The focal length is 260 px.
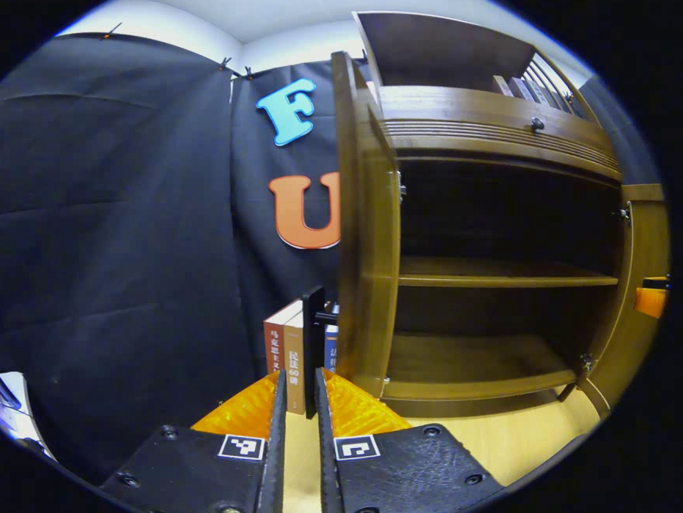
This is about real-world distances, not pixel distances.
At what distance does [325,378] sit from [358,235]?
88 mm

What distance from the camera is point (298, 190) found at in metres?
0.83

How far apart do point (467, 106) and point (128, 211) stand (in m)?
0.83

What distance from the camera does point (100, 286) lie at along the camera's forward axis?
1.420ft

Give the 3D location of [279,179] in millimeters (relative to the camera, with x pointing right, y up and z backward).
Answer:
(-213, 311, -830)

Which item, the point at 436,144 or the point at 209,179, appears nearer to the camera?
the point at 436,144

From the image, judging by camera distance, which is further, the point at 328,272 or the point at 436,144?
the point at 328,272

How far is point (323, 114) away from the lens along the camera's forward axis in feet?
2.61

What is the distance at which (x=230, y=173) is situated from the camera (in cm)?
79.4

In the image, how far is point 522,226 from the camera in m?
0.55

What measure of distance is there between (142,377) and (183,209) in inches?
25.07

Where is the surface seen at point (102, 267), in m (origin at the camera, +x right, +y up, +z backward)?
(-0.630, -0.028, -0.439)

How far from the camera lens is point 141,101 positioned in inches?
17.22

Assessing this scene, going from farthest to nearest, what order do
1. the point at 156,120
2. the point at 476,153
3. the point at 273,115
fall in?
the point at 273,115
the point at 156,120
the point at 476,153

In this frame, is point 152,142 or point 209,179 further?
point 209,179

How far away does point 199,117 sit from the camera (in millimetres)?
642

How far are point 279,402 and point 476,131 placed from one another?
0.43 metres

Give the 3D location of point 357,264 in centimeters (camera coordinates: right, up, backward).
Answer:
(0.9, -0.5, -13.5)

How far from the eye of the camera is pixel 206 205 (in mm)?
722

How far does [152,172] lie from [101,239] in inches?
10.64

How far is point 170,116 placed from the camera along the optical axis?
1.791 feet

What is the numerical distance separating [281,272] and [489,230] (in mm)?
706

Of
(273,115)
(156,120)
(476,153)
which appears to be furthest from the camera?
(273,115)
